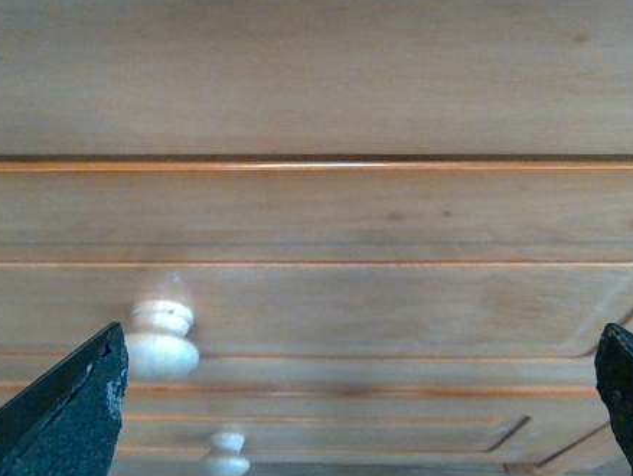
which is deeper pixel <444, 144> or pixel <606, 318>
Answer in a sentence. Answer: Pixel <606, 318> is farther.
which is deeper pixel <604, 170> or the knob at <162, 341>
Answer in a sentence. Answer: The knob at <162, 341> is farther.
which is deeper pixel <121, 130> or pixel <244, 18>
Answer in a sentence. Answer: Pixel <121, 130> is farther.
